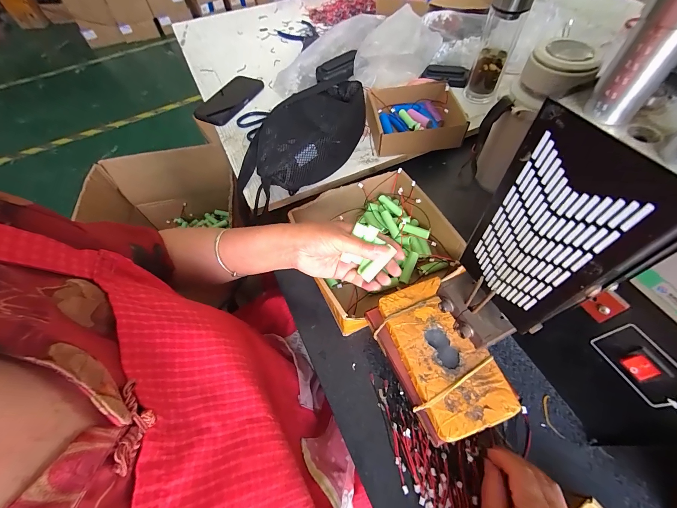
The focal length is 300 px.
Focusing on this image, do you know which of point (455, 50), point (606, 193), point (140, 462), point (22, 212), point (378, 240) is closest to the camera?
point (606, 193)

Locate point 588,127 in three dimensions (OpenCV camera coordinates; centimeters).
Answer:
(9.5, -4.8, 11.3)

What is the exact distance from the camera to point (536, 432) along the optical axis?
348mm

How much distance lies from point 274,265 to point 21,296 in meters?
0.22

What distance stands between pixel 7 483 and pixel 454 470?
359mm

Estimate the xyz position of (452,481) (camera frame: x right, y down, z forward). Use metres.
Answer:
(0.122, 0.243, 0.318)

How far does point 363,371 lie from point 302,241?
190 mm

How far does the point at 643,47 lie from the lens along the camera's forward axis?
0.315 ft

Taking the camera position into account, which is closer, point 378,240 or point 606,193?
point 606,193

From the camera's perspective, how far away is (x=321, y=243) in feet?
1.07

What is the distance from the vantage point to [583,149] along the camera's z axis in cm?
11.7

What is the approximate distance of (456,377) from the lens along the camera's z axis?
29.0cm

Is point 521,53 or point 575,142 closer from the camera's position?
point 575,142

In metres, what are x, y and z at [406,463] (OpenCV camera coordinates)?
(0.076, 0.233, 0.331)

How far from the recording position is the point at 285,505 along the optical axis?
0.751ft

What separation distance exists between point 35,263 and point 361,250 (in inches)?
10.37

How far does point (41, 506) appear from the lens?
0.398ft

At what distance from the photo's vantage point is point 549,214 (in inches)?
5.59

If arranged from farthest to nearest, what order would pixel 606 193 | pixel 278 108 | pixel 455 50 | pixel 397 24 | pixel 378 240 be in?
pixel 455 50 > pixel 397 24 > pixel 278 108 > pixel 378 240 > pixel 606 193

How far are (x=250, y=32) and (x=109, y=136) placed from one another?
1751 mm

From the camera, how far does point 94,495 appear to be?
139 mm

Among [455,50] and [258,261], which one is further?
[455,50]

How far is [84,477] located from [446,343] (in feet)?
0.95
